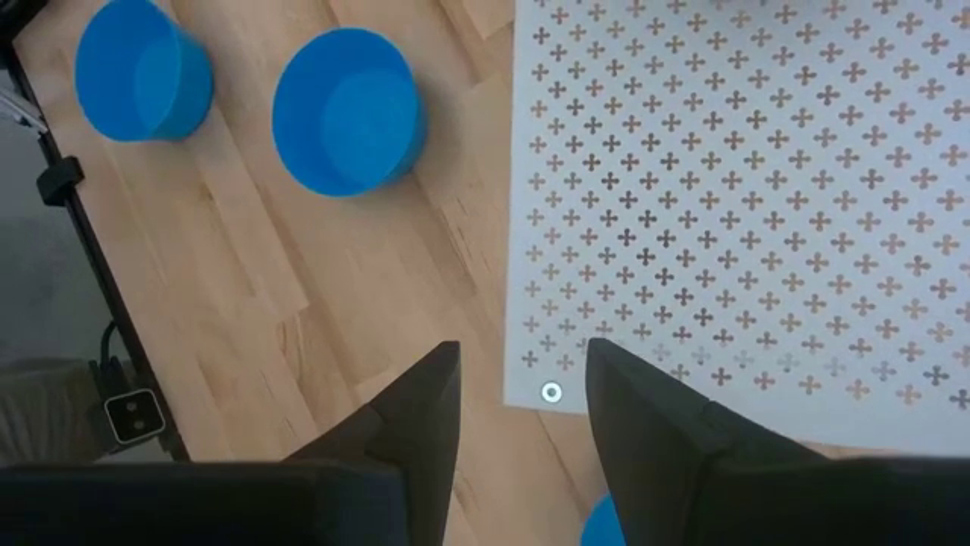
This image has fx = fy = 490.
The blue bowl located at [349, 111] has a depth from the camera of 39.2 centimeters.
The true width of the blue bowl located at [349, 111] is 11.2 centimeters.
